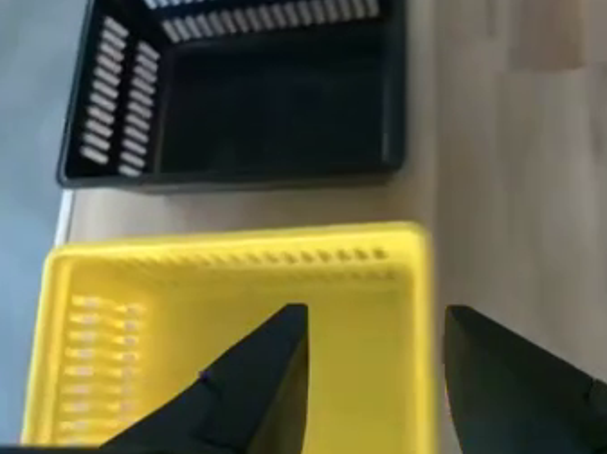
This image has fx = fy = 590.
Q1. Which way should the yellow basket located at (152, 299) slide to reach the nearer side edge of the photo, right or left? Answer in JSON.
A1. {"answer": "left"}

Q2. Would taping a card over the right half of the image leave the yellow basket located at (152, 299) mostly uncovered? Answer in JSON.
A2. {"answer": "yes"}

